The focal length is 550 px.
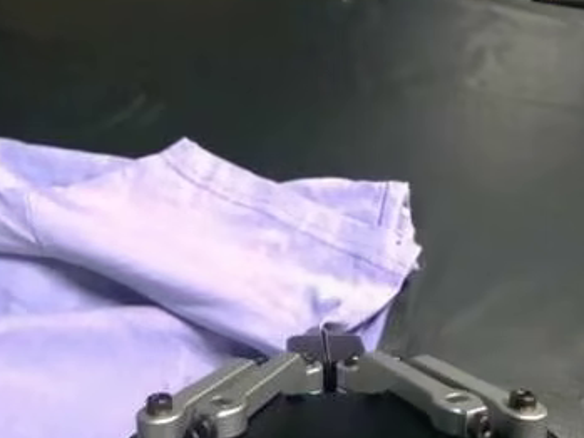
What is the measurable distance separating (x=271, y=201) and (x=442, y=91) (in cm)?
17.9

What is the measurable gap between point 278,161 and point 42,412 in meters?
0.187

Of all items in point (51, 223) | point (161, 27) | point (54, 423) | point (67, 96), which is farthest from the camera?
point (161, 27)

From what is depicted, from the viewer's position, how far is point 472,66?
419 millimetres

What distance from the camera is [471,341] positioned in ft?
0.839

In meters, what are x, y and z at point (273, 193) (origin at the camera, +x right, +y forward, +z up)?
(-0.010, 0.292, 0.014)

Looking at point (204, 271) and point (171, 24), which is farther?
point (171, 24)

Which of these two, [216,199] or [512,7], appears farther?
[512,7]

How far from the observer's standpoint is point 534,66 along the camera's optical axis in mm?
419

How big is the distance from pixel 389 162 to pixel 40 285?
208 mm

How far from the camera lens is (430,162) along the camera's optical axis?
342mm

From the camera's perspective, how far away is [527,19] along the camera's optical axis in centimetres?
46.8

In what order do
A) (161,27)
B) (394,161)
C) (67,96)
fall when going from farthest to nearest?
(161,27)
(67,96)
(394,161)

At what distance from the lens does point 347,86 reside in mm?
399

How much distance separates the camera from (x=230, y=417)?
14.8cm

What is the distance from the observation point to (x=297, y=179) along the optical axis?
33.1 cm

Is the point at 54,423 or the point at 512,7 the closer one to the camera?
the point at 54,423

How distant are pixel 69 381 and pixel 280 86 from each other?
245 mm

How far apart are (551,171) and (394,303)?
0.480 feet

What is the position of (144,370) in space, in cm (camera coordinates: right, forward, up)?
(-6.7, 25.3, -6.9)

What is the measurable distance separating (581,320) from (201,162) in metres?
0.209

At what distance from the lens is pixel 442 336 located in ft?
0.846

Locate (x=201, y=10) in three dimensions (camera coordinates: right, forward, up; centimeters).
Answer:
(-7.9, 47.8, 18.2)
